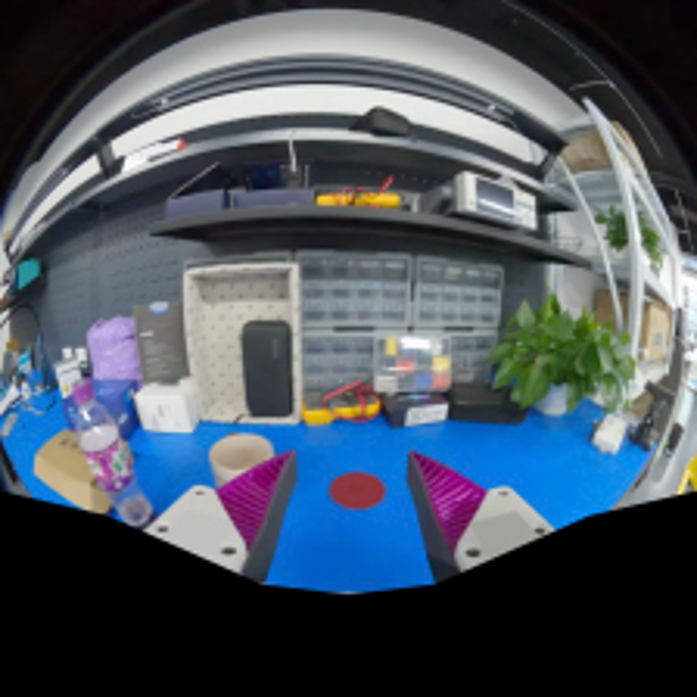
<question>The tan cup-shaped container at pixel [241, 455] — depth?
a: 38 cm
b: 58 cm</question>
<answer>a</answer>
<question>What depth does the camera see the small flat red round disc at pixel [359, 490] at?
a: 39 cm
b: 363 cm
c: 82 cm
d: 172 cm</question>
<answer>a</answer>
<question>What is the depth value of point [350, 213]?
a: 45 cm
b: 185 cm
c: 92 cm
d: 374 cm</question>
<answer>a</answer>
